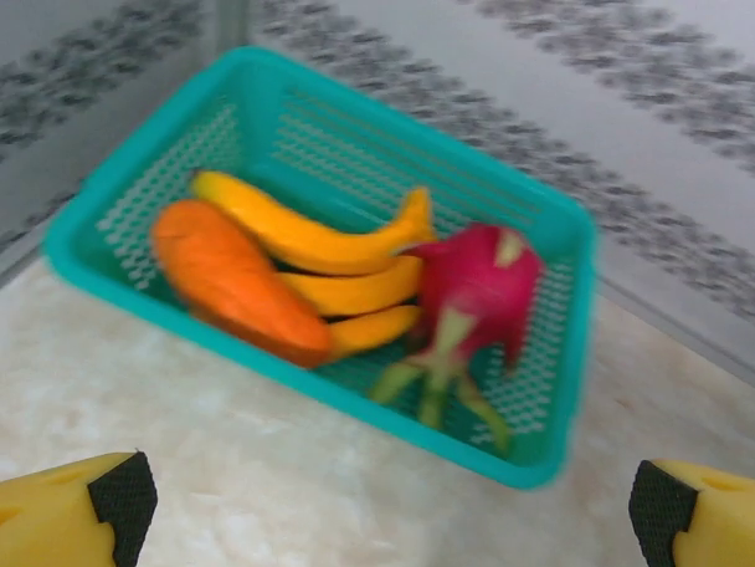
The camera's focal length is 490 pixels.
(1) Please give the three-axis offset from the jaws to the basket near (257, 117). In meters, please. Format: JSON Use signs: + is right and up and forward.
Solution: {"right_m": -0.124, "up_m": 0.029, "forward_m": 0.403}
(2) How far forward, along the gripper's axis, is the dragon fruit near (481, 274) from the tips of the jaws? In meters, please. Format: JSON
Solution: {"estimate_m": 0.274}
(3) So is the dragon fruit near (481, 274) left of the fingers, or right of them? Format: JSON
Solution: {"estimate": "right"}
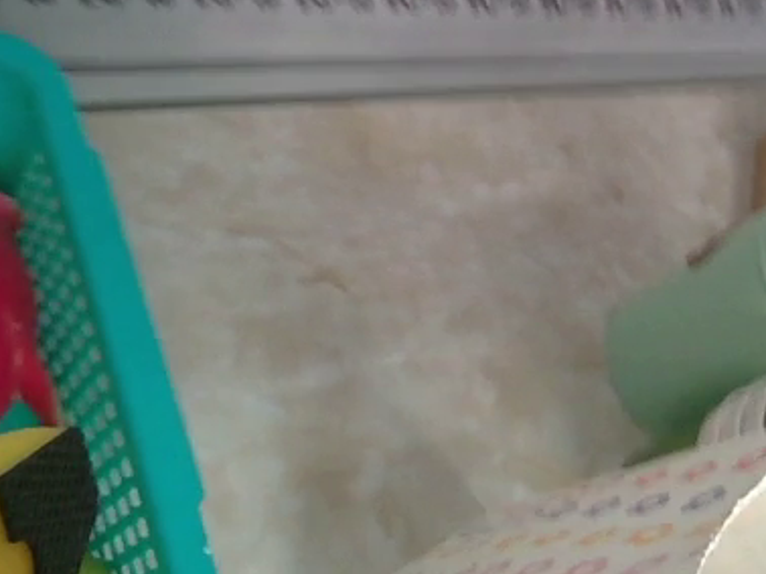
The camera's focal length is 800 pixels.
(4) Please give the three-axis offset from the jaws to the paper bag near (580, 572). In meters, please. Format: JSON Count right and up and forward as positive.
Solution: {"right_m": 0.030, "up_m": -0.096, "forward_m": 0.061}
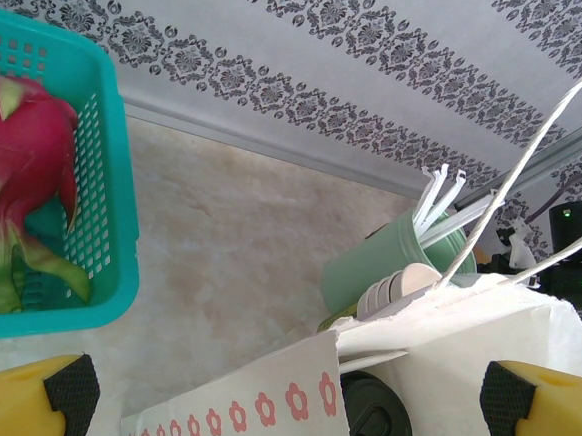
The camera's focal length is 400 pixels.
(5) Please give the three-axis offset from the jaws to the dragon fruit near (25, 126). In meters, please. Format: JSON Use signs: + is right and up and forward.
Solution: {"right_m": -0.191, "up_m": 0.019, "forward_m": 0.215}
